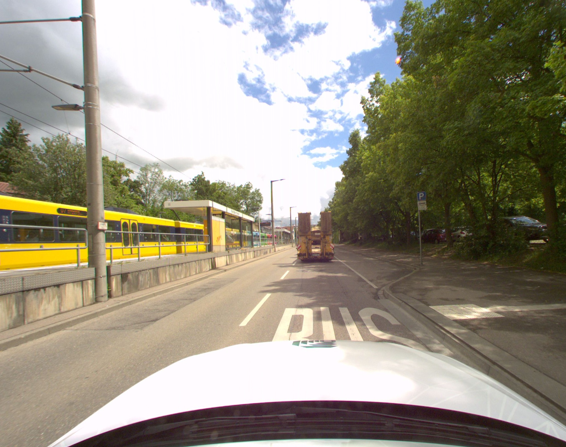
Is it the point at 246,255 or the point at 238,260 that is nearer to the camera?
the point at 238,260

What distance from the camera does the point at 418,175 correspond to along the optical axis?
44.6 feet

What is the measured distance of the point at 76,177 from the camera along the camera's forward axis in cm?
2351

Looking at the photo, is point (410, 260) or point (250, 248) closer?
point (410, 260)

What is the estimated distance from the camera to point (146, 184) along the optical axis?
46.9m

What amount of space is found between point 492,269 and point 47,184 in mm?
27947

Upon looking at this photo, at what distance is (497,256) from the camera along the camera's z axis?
11.6m

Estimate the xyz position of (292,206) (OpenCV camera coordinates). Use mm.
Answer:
(2583, -3858, 64805)

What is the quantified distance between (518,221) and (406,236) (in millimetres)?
12174

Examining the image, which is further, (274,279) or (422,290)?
(274,279)

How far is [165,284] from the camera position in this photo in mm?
9486

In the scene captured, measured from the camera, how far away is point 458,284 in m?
7.17

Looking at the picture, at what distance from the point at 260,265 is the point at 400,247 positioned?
619 inches

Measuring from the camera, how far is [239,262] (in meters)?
18.6

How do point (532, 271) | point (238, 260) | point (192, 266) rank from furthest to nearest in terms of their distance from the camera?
point (238, 260) → point (192, 266) → point (532, 271)

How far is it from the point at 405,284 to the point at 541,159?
6.27 meters

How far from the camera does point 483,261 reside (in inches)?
459

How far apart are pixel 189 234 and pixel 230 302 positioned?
6.08 meters

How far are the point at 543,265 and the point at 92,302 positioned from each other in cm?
1394

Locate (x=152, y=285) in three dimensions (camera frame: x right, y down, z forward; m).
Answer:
(-4.15, 2.00, 8.96)

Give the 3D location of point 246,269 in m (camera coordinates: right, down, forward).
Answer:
(-1.94, 2.55, 14.96)

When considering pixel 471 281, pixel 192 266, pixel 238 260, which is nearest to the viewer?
pixel 471 281

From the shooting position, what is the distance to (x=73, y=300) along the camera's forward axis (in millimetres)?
6164
